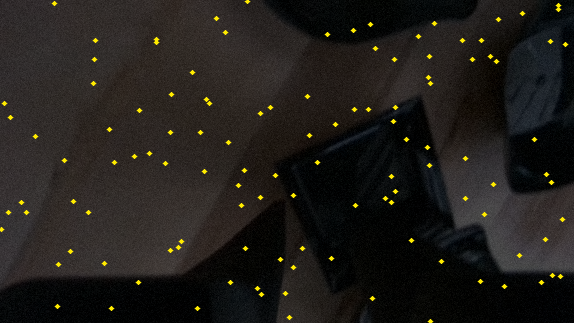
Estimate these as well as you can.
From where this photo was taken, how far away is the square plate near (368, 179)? Looking through the camera, the square plate near (368, 179) is about 11.4 cm away.
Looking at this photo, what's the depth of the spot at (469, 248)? Seen from the camera, the spot at (469, 248) lies at a depth of 11.9 cm.
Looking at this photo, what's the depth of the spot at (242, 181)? The spot at (242, 181) appears at a camera distance of 12.0 cm.
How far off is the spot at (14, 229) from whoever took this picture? Along the camera's viewing axis, the spot at (14, 229) is 10.6 cm out.
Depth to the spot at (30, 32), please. The spot at (30, 32) appears at a camera distance of 9.4 cm.
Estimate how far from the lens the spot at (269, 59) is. From the viewpoint of this photo, the spot at (269, 59) is 11.2 cm away.
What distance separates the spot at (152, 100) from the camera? The range from the camera to the spot at (152, 100) is 10.6 cm.
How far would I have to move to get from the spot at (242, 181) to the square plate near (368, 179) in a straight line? The spot at (242, 181) and the square plate near (368, 179) sit about 5.1 cm from each other.
